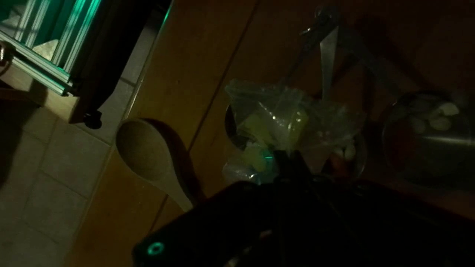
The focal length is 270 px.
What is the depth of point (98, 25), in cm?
41.9
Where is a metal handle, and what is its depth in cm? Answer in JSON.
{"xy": [328, 59], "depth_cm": 23.7}
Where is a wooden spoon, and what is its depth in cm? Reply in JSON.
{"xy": [143, 152], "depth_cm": 30.2}
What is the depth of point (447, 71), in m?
0.250
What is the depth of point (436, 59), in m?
0.251
